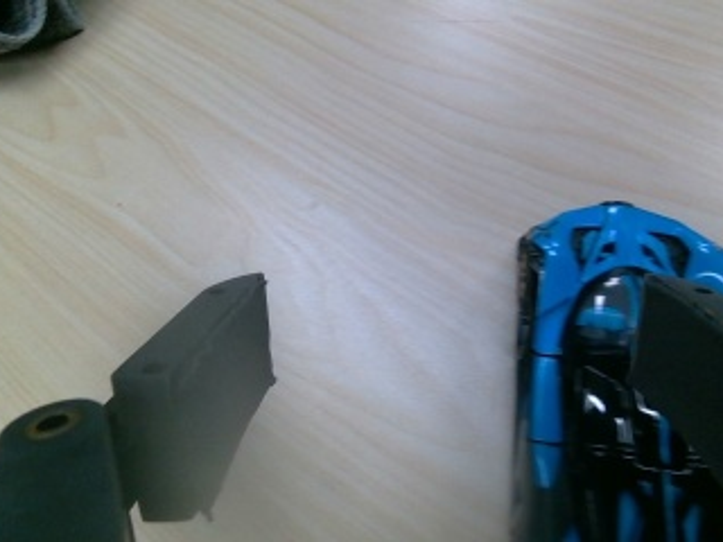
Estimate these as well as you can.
(1) Guess how far the point at column 91, row 321 is from the lens. Measure in metres.
Solution: 0.200
(2) Let me check the distance from the point at column 330, row 497 to the point at column 179, row 346. Measure in metres.
Solution: 0.103
(3) What's the z-distance of the point at column 330, row 497 from the camera? Measure in metres.
Solution: 0.156
(4) Tell me by how much the point at column 66, row 64 is farther from the camera than the point at column 579, row 105. Measure in metres.
Solution: 0.068
(5) Please tell me the depth of the point at column 710, row 497 as seen from the camera. Measure in metres.
Solution: 0.110
(6) Please determine how far apart the point at column 579, row 105 and the point at column 710, row 497 are. Measure in metres.
Solution: 0.162
(7) how far away is the point at column 468, row 360 from the camera in this shot
Measure in metres.
Solution: 0.167
